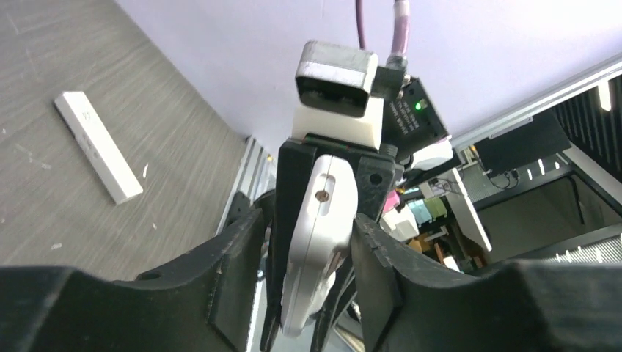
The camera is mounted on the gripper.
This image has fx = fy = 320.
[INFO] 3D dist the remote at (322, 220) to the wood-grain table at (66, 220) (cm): 36
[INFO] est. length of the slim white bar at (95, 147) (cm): 16
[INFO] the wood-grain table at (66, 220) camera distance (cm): 35
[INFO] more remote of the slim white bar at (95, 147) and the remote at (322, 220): slim white bar
